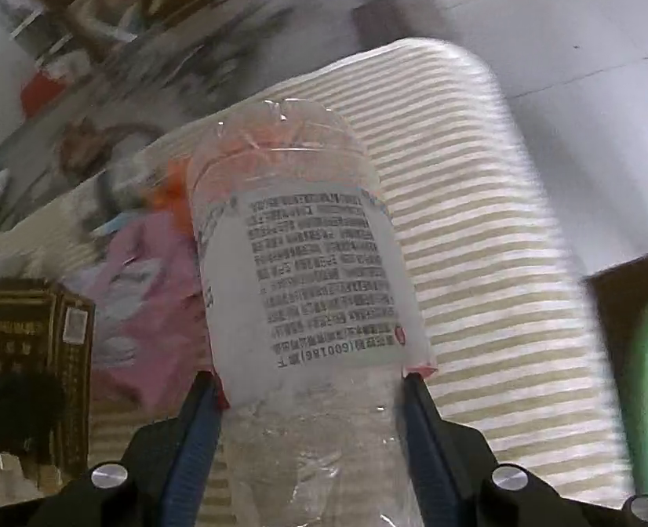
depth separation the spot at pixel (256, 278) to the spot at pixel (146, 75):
0.438 meters
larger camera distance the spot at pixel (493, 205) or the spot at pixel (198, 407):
The spot at pixel (493, 205)
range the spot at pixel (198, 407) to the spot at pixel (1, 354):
0.100 meters
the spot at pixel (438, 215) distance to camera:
0.262 meters
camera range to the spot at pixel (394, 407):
0.116 meters
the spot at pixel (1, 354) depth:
0.148 meters
